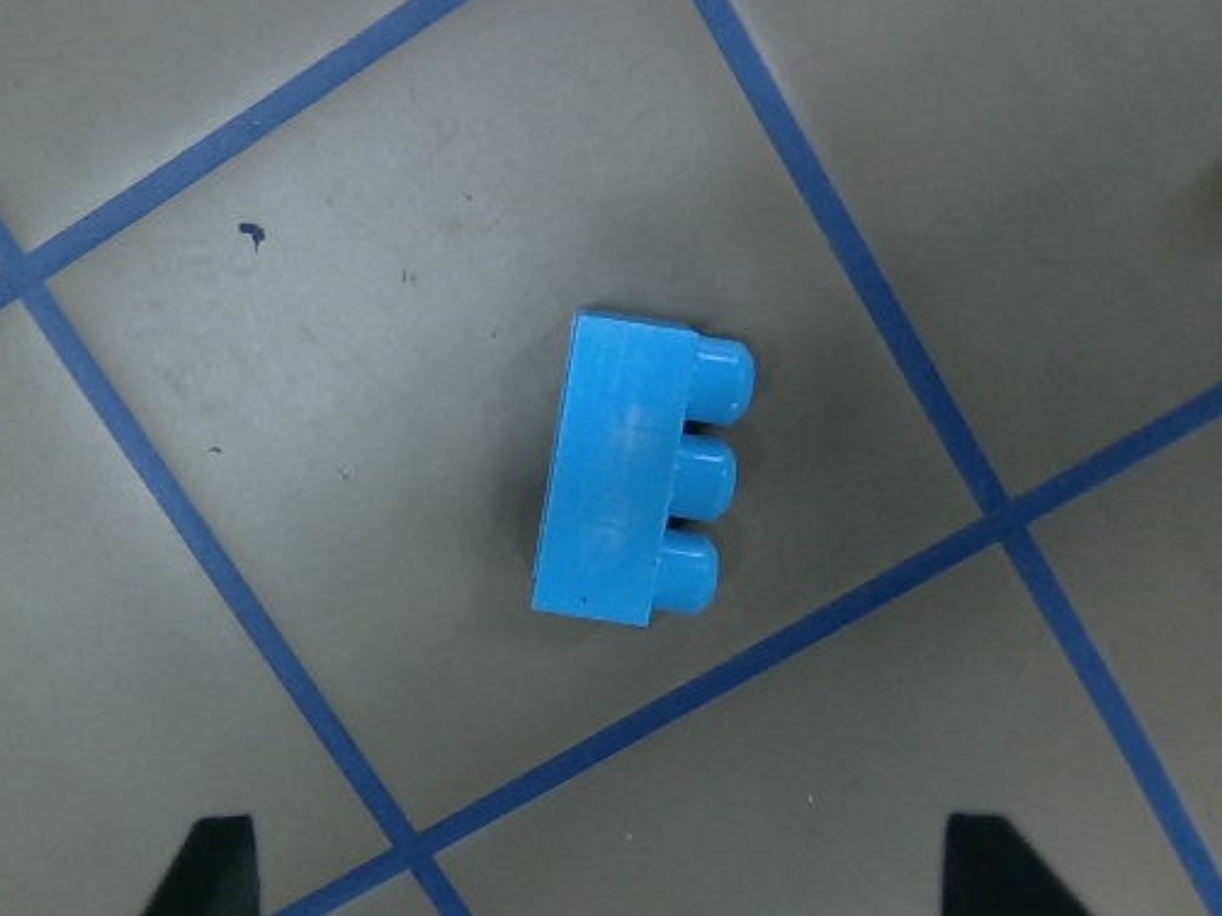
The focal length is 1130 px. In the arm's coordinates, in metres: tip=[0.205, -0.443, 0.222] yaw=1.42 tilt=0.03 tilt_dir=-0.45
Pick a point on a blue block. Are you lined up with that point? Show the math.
Blue block: at (647, 380)
Going straight down, the gripper lands at: (571, 520)
Gap right in the picture ≈ 0.024 m
Gap up in the picture ≈ 0.043 m
Picture right, in the arm's axes = (cos(yaw), sin(yaw)) = (cos(1.42), sin(1.42)) = (0.150, 0.989)
Picture up, in the arm's axes = (-sin(yaw), cos(yaw)) = (-0.989, 0.150)
Move = gap right * picture right + gap up * picture up = 0.024 * (0.150, 0.989) + 0.043 * (-0.989, 0.150) = (-0.039, 0.030) m
Goal = tip + move = (0.205, -0.443) + (-0.039, 0.030) = (0.166, -0.413) m
Length of the move = sqrt((-0.039)^2 + 0.030^2) = 0.049 m
Lined up (within 0.02 m)? 0.049 >= 0.02, so no
